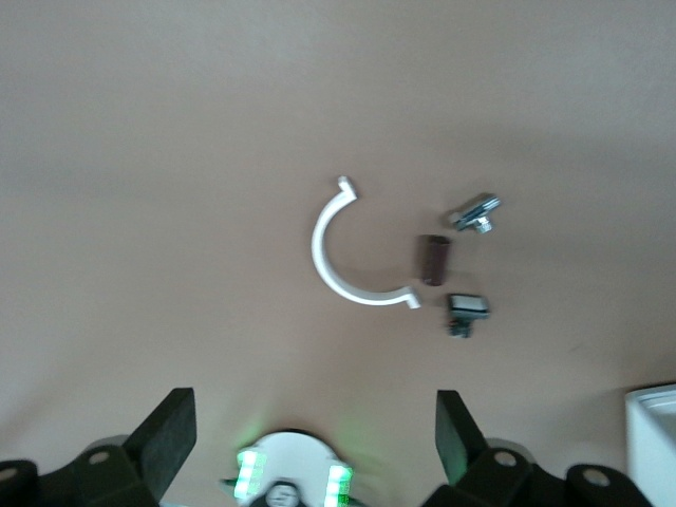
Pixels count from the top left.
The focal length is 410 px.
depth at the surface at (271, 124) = 0.493 m
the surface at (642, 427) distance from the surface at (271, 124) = 0.653 m
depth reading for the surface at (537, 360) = 0.600 m
